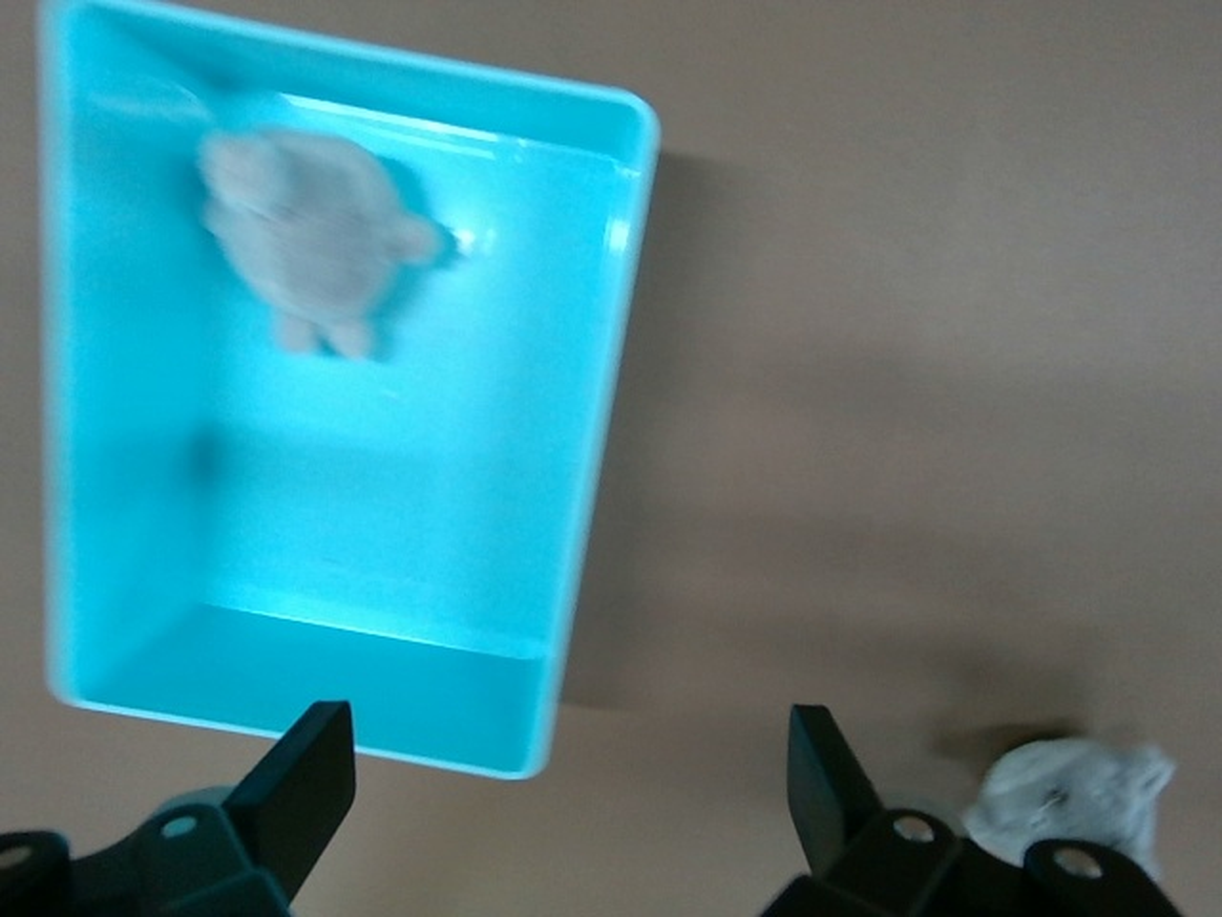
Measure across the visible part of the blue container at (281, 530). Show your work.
Real size ≈ 32.4 cm
Edges: (234, 729), (357, 44)
Size in pixels = √((357 − 234)² + (729 − 44)²) = 696 px
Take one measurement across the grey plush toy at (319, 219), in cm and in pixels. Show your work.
Real size ≈ 8.7 cm
Edges: (247, 282), (382, 166)
Size in pixels = √((382 − 247)² + (282 − 166)²) = 178 px
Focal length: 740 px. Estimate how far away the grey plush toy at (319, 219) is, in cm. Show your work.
Depth = focal length × real size / size in pixels = 740 × 8.7 / 178 = 36.2 cm
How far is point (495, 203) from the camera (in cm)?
39.8
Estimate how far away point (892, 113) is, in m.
0.385
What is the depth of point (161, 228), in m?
0.368
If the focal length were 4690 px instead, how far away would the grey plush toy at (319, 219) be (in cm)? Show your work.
Depth = focal length × real size / size in pixels = 4690 × 8.7 / 178 = 229.2 cm
